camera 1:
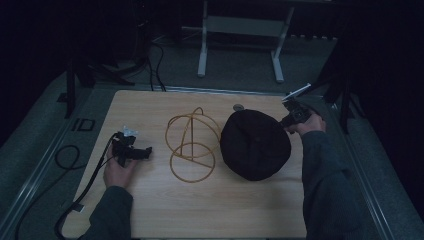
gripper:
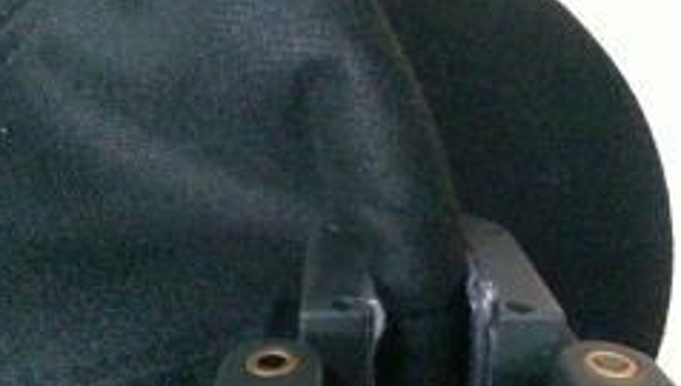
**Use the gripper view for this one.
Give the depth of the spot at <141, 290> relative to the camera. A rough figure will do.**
About 14cm from the camera.

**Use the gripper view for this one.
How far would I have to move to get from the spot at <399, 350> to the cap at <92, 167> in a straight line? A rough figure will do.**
I'd say 10cm.

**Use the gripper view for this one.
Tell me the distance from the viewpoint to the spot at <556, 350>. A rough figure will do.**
It's roughly 8cm from the lens.

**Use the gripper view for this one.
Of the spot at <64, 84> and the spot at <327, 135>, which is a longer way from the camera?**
The spot at <64, 84> sits farther back.

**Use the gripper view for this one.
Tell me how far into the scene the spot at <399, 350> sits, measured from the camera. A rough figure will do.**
9cm or so.

